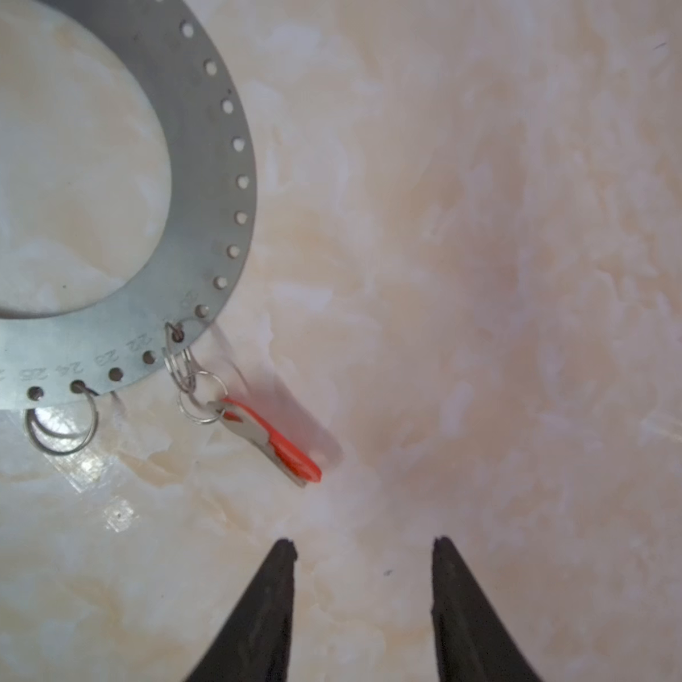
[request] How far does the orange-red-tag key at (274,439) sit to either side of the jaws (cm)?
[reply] 3.3 cm to the left
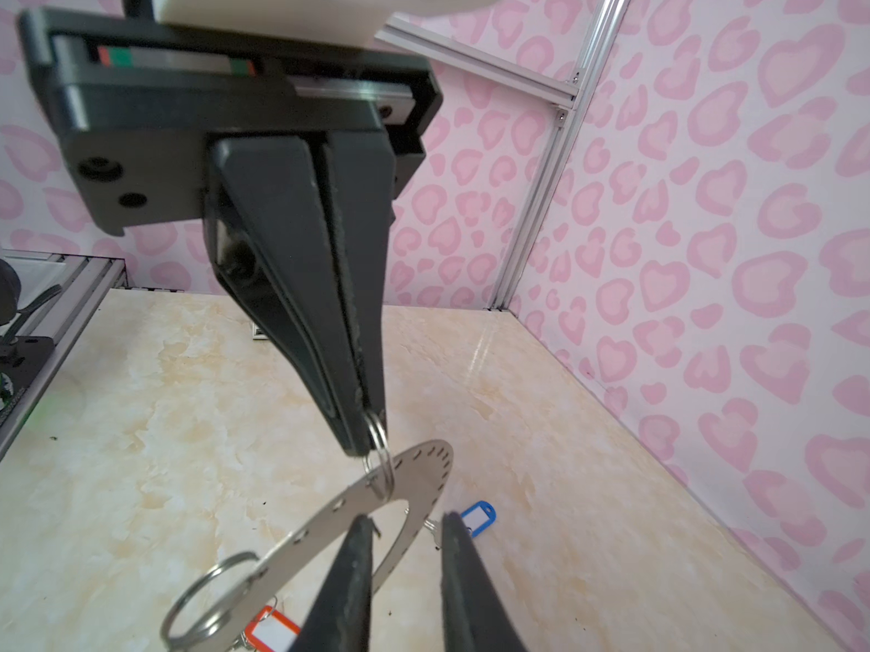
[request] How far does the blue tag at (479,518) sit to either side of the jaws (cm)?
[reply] 7.4 cm to the right
